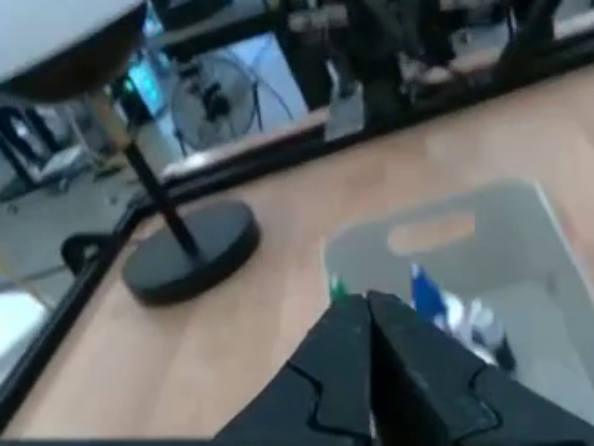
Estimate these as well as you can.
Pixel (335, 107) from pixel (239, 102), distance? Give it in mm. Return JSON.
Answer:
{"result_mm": 2767}
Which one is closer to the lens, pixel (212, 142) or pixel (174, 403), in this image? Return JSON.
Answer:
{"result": "pixel (174, 403)"}
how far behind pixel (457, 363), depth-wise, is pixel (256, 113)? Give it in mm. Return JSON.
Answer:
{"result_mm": 3373}
